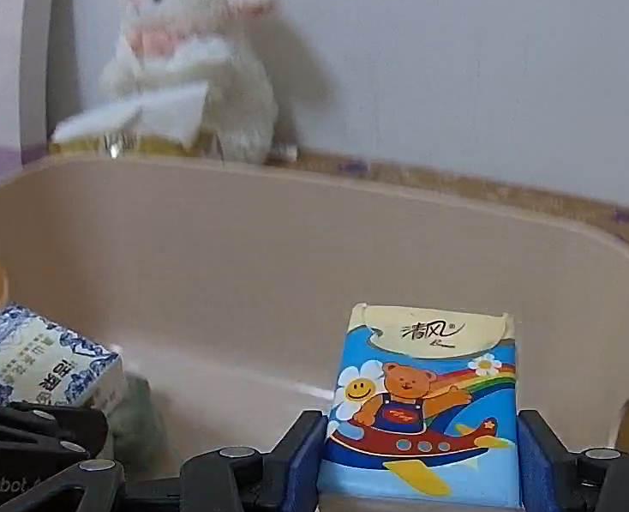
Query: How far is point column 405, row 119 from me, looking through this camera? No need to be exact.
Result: Estimated at 0.58 meters.
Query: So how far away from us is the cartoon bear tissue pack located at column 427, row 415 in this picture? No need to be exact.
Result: It's roughly 0.13 meters from the lens.
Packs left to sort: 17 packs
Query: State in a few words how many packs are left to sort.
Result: 17 packs
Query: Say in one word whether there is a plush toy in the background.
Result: Yes
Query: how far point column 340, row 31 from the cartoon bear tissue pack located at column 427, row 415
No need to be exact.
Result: Somewhere around 0.50 meters.
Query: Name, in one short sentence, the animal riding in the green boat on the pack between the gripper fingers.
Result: The boat on the pack is red, not green, and a bear is riding in it.
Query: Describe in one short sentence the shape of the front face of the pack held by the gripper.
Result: Its front face is roughly rectangular.
